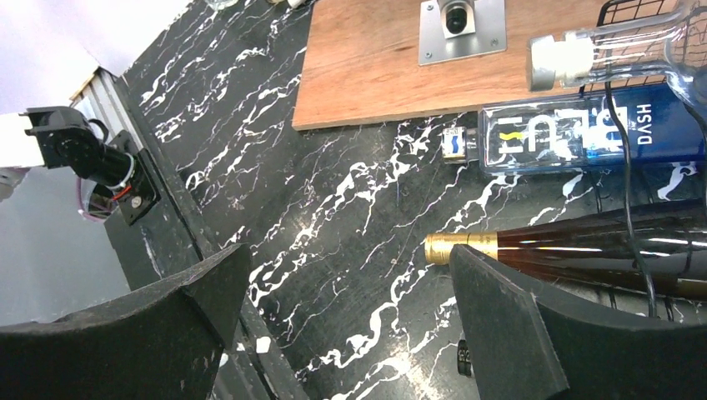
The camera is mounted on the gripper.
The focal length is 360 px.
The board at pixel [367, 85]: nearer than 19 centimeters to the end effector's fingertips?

nope

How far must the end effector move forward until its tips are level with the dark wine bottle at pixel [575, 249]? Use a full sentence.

The approach depth from the fingertips to the dark wine bottle at pixel [575, 249] is about 6.7 centimeters.

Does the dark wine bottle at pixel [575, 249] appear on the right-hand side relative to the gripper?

yep

